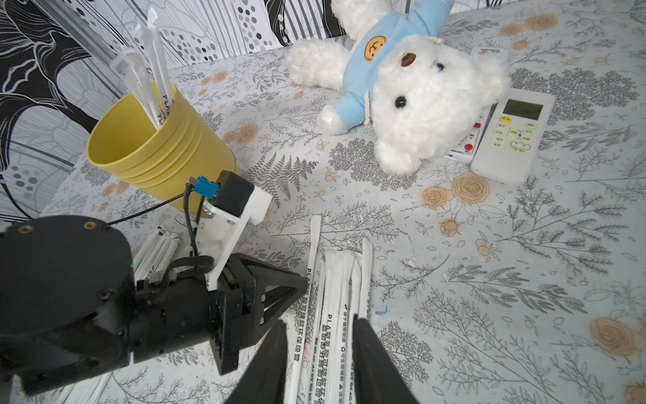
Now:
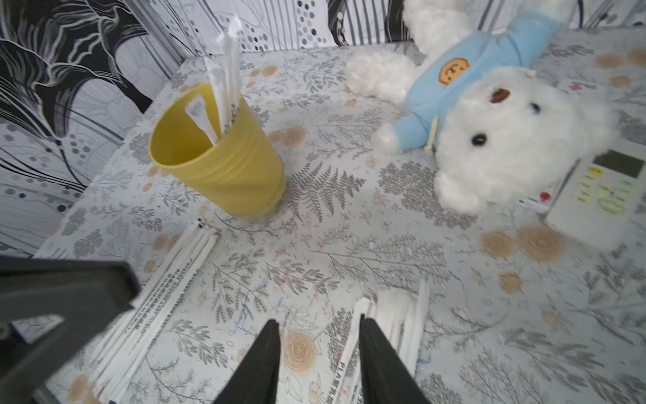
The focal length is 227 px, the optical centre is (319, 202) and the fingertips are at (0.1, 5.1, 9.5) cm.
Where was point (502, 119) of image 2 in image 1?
[414, 79]
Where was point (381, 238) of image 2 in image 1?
[335, 211]
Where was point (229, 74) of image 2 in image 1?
[154, 64]
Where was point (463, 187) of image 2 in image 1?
[397, 149]
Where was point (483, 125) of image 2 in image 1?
[400, 88]
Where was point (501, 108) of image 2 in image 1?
[411, 70]
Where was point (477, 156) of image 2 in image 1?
[401, 117]
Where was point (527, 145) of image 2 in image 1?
[437, 99]
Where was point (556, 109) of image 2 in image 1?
[456, 65]
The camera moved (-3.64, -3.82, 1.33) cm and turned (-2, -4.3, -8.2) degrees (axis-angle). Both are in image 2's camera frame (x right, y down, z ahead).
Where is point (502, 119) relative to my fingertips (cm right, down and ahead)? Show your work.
Same point in image 1: (414, 79)
Lens distortion: small
Without the rotation = (414, 79) rotated by (2, 4.3, 8.2) degrees = (455, 81)
Disparity in x = 455 − 502 = -47 px
Pixels from centre = 455 − 319 = 136 px
Depth = (focal length × move right − pixels from centre × move ahead) / disparity = (227 × (-3.64) − 136 × 1.33) / (-47) = (-826.28 − 180.88) / (-47) = -1007.16 / (-47) = 21.4 cm
Right of the camera ≈ 17.3 cm
Down from the camera ≈ -7.4 cm
Offset = (right, down, depth) − fingertips = (17.3, -7.4, 21.4) − (0.1, 5.1, 9.5) = (17.2, -12.5, 11.9) cm
Between the fingers? no
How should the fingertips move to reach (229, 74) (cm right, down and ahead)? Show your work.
Same point in image 1: (154, 64)
Lens distortion: small
Without the rotation = (154, 64) rotated by (2, 4.3, 8.2) degrees = (196, 39)
Disparity in y = 39 − 74 = -35 px
Pixels from centre = 39 − 202 = -163 px
Depth = (focal length × move down − pixels from centre × move ahead) / disparity = (227 × (-3.82) − (-163) × 1.33) / (-35) = (-867.14 − (-216.79)) / (-35) = -650.35 / (-35) = 18.6 cm
Right of the camera ≈ -7.4 cm
Down from the camera ≈ -9.8 cm
Offset = (right, down, depth) − fingertips = (-7.4, -9.8, 18.6) − (0.1, 5.1, 9.5) = (-7.5, -14.9, 9.1) cm
Between the fingers? no
